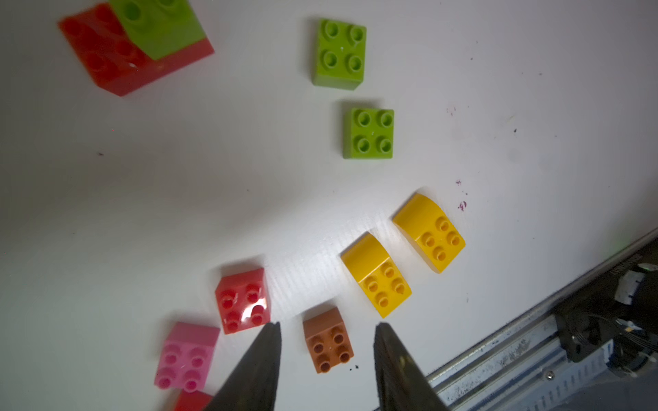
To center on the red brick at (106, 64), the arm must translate left.
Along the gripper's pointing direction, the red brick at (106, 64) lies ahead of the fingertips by 7.9 cm.
